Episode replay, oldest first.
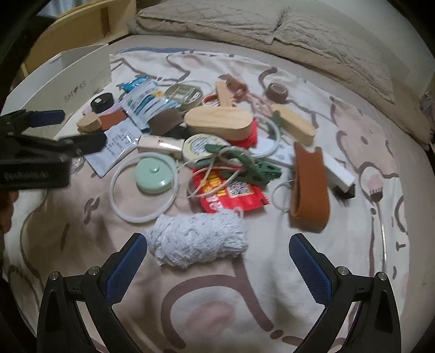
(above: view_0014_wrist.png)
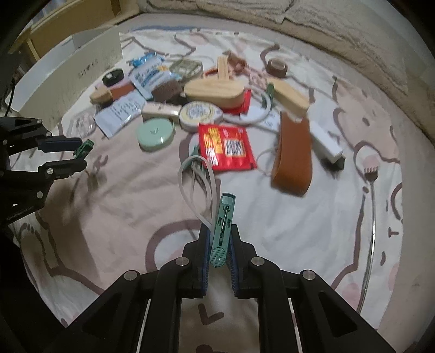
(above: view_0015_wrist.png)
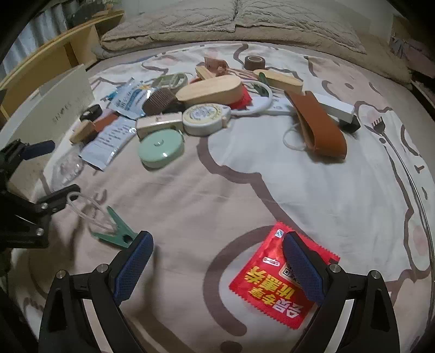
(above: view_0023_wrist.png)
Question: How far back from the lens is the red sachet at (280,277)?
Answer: 0.095 m, roughly.

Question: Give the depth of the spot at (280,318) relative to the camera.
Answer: About 0.082 m.

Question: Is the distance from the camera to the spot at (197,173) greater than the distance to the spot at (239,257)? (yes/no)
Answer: yes

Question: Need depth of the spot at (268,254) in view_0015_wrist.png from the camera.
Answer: Depth: 0.146 m.

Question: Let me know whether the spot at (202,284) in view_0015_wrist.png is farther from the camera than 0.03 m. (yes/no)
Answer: yes

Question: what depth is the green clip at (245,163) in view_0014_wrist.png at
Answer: The camera is 0.159 m from the green clip at (245,163) in view_0014_wrist.png.

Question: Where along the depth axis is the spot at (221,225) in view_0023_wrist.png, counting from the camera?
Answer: Around 0.126 m.

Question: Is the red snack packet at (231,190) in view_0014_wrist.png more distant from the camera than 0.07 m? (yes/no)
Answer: yes

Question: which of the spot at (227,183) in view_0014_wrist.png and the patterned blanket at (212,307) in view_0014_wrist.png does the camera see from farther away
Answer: The more distant is the spot at (227,183) in view_0014_wrist.png.

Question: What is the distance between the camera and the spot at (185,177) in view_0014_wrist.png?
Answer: It's 0.172 m away.

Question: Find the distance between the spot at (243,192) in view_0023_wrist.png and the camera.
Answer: I'd estimate 0.136 m.

